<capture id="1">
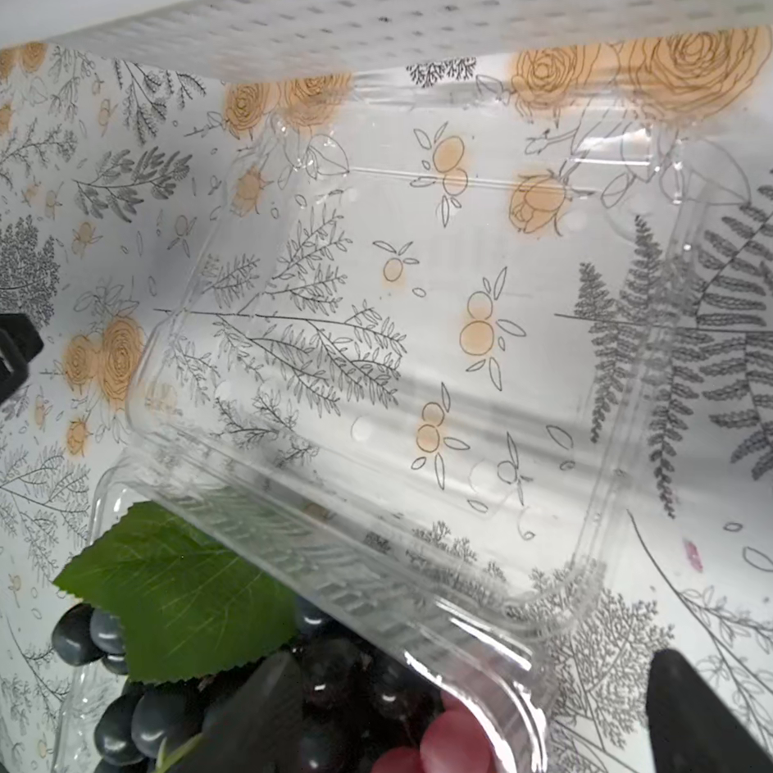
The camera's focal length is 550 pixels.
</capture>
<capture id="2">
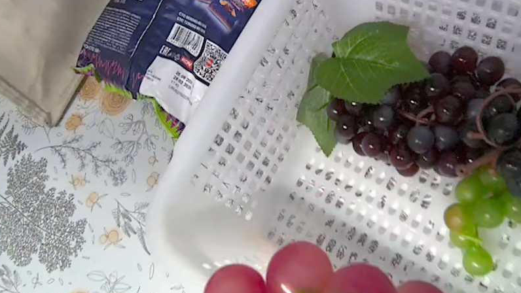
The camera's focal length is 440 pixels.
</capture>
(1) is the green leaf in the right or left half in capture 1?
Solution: left
